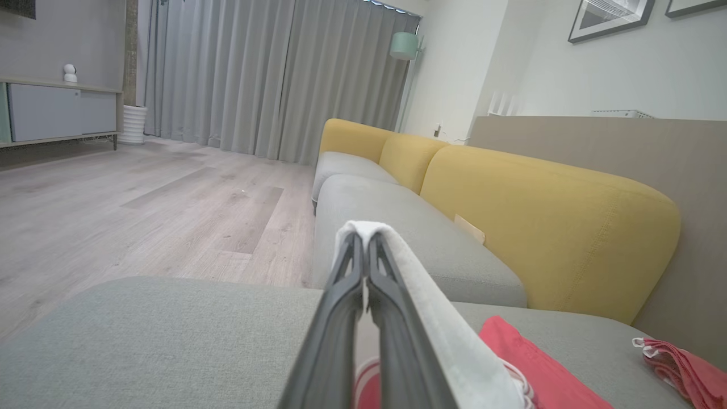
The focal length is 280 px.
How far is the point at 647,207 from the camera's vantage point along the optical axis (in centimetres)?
64.9

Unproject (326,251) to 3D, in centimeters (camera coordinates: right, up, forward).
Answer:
(-10.5, -10.1, 79.5)

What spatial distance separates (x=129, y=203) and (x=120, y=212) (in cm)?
12.4

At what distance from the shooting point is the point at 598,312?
2.344 feet

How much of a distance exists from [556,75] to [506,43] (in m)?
0.400

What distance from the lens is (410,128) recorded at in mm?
3133

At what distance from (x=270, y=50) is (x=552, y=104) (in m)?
3.107

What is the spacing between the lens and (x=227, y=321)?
34.1 centimetres

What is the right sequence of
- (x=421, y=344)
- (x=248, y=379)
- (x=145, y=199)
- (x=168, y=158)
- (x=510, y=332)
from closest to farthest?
(x=421, y=344), (x=248, y=379), (x=510, y=332), (x=145, y=199), (x=168, y=158)

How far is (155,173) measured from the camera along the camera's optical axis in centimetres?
200.0

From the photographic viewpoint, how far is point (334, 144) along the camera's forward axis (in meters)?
2.874

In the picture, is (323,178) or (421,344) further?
(323,178)

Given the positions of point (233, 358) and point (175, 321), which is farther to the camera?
point (175, 321)

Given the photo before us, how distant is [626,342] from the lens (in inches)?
19.68

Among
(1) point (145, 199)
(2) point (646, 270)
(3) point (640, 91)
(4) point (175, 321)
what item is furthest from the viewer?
(1) point (145, 199)

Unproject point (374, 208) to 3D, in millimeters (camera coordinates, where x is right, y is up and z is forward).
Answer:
(41, 30, 1027)

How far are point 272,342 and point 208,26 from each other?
4023 mm

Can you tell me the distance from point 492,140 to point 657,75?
2.433ft

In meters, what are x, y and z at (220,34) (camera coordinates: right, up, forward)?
(-1.666, 2.125, 3.154)

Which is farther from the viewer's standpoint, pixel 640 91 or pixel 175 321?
pixel 640 91

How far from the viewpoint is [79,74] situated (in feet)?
7.265

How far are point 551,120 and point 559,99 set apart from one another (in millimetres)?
457

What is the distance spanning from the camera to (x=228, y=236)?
4.453ft
